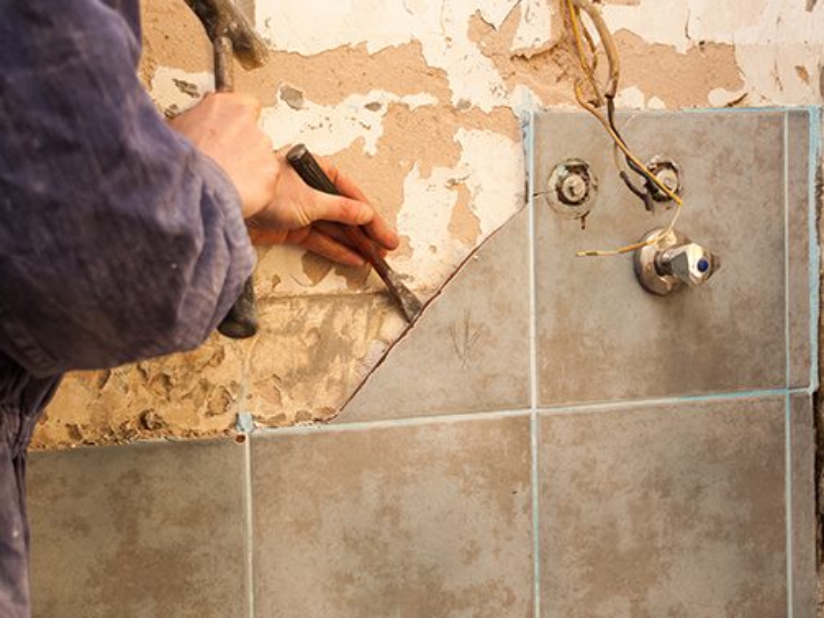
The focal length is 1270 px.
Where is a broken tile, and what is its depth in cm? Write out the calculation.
Position in the image: (462, 341)
Endpoints: (362, 420), (526, 213)
Size in pixels = sqrt((526 - 362)^2 + (420 - 213)^2) = 264 px
True size ≈ 22.1 cm
Depth = focal length * true size / size in pixels = 1270 * 22.1 / 264 = 106.3 cm
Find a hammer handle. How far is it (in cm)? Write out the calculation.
Position in the image: (246, 299)
Endpoints: (223, 36), (243, 338)
Size in pixels = sqrt((243 - 223)^2 + (338 - 36)^2) = 303 px
True size ≈ 21.2 cm
Depth = focal length * true size / size in pixels = 1270 * 21.2 / 303 = 88.9 cm
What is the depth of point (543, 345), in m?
1.088
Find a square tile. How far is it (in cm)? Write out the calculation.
Position in the image: (683, 322)
Endpoints: (611, 400), (719, 112)
Size in pixels = sqrt((719 - 611)^2 + (400 - 112)^2) = 308 px
True size ≈ 26.9 cm
Depth = focal length * true size / size in pixels = 1270 * 26.9 / 308 = 110.9 cm
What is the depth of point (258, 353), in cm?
103.5
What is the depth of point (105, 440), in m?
1.004
